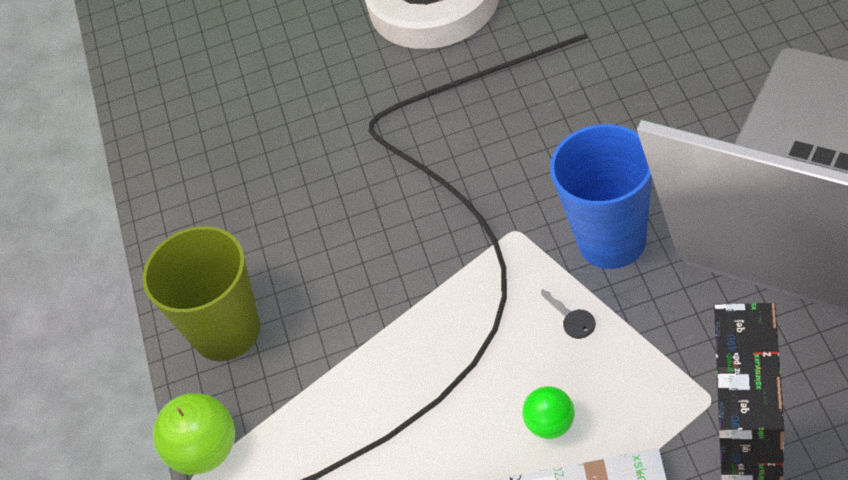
**Which is nearer to the camera, would you say: the cup at pixel column 197, row 282 or the box at pixel column 749, row 392? Format: JSON**
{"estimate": "box"}

**If I'm looking through this camera, how far away is the key at pixel column 573, row 318? [centimeters] Round it. Format: JSON**
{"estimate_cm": 117}

**camera to the surface at column 646, row 269 distance pls
[centimeters] Round it. Format: JSON**
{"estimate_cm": 119}

**Find which of the surface at column 129, row 285 and the surface at column 787, row 212 lies farther from the camera. Format: JSON**
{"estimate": "surface at column 129, row 285"}

**How far from the box at pixel column 749, row 392 is the key at pixel column 573, row 318? [centimeters] Round it. Format: JSON**
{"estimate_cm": 27}

**Could you estimate how far the surface at column 375, row 272 is from the camera? [centimeters] Round it. Format: JSON**
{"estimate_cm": 124}

**What's the z-distance of the surface at column 643, row 249 from the camera? [centimeters] Round it. Format: JSON**
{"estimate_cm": 120}

